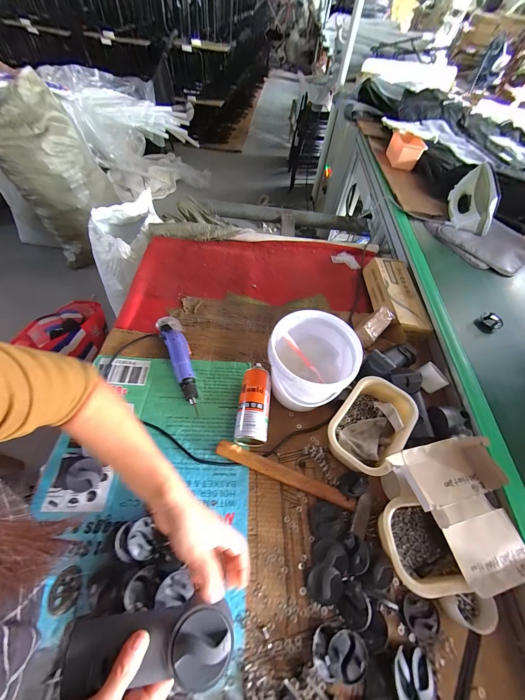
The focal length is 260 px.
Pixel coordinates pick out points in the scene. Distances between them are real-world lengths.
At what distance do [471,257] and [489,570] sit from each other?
903mm

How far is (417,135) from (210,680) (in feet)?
6.352

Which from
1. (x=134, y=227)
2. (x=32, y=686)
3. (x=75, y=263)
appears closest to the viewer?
(x=32, y=686)

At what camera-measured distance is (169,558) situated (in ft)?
1.366

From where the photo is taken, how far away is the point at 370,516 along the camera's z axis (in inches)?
19.35

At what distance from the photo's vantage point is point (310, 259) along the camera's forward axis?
965 mm

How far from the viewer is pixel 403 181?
1.256 meters

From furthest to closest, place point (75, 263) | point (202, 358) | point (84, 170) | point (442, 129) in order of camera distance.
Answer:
point (75, 263), point (84, 170), point (442, 129), point (202, 358)

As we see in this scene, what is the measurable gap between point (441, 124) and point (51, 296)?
110.17 inches

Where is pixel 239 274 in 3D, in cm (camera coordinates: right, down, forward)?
(-7.6, -25.5, 87.2)

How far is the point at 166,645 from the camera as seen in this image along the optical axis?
0.871ft

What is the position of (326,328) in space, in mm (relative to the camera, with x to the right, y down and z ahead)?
(141, -46, 568)

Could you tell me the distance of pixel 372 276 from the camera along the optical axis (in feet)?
2.814

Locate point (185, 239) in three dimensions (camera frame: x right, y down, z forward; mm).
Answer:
(-281, -403, 948)

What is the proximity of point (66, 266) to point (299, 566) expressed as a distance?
2.291 metres

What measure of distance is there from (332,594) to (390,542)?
5.09 inches

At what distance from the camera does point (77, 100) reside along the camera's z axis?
1.729m

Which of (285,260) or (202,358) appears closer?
(202,358)

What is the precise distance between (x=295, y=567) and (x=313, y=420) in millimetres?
267

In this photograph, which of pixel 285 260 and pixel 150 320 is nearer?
pixel 150 320

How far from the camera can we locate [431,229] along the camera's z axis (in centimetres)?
99.4

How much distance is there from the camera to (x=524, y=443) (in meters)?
0.655

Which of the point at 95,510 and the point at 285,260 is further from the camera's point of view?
the point at 285,260
